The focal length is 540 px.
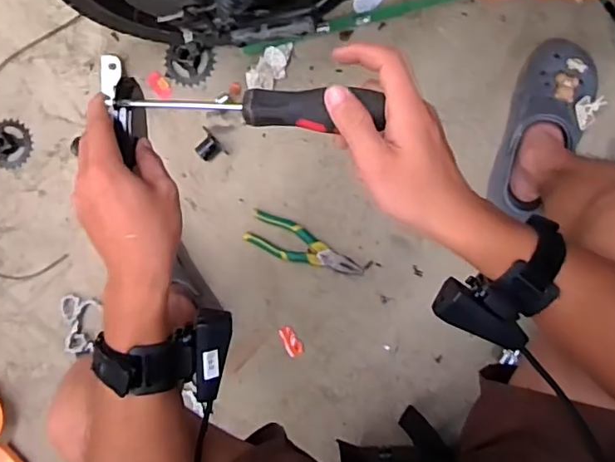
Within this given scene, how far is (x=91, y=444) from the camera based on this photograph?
395 millimetres

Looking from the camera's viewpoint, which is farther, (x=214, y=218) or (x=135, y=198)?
(x=214, y=218)

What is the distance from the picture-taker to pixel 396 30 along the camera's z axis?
90.0 centimetres

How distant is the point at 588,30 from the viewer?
2.823 feet

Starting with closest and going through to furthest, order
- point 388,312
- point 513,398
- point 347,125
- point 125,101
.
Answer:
1. point 347,125
2. point 125,101
3. point 513,398
4. point 388,312

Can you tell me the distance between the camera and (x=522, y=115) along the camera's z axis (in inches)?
31.92

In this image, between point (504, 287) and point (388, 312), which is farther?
point (388, 312)

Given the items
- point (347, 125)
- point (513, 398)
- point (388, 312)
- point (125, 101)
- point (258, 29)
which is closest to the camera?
point (347, 125)

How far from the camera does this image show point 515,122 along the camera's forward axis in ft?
2.681

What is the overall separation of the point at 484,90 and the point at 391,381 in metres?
0.497

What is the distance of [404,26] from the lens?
2.957 feet

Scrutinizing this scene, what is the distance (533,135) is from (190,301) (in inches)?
22.07

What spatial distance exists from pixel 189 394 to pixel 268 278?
23.6 cm

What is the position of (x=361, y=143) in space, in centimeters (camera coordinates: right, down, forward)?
(3.6, -5.8, 36.1)

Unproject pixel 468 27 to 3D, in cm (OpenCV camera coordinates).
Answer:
(25.7, -32.7, 87.7)

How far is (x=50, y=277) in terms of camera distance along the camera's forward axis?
0.952m

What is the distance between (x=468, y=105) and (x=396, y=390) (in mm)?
480

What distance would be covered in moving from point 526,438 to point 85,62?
86.8cm

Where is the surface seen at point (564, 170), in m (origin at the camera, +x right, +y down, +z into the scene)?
(0.292, -0.068, 0.620)

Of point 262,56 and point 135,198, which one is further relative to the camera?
point 262,56

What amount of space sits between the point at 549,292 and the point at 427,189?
0.110 metres

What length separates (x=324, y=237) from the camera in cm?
89.6

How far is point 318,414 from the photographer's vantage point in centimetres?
88.9
